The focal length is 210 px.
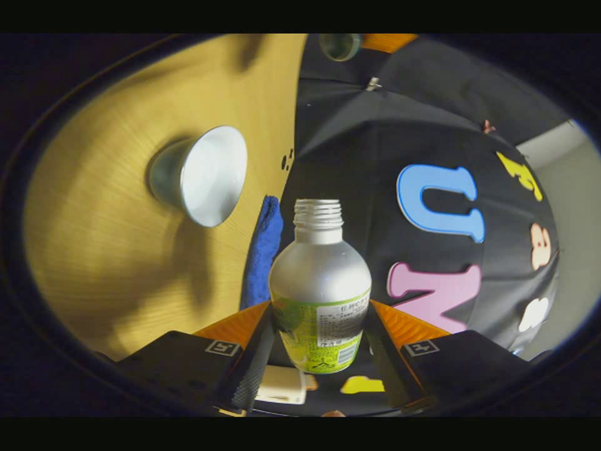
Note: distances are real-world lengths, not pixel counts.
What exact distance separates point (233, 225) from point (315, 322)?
0.240 metres

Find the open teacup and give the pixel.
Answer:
(201, 175)

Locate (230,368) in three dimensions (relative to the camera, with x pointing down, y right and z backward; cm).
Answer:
(6.2, -3.0, -5.5)

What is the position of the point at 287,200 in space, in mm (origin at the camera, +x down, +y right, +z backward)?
(-76, -37, -534)

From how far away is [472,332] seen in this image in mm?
55

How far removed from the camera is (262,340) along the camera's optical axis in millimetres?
88

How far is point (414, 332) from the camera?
0.257 ft

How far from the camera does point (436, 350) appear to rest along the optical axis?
54 mm

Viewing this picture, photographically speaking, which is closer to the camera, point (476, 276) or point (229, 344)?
point (229, 344)

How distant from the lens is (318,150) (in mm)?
498

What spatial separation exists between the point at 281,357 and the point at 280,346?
0.162ft

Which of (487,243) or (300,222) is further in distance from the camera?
(487,243)

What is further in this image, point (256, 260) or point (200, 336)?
point (256, 260)

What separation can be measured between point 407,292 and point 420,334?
46.3cm

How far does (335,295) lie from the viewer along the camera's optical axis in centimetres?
9.1

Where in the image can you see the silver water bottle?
[320, 275]

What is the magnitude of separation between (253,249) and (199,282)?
203 mm

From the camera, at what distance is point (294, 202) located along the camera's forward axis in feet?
1.721

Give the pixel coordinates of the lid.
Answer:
(340, 45)

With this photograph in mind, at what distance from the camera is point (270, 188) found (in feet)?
1.502
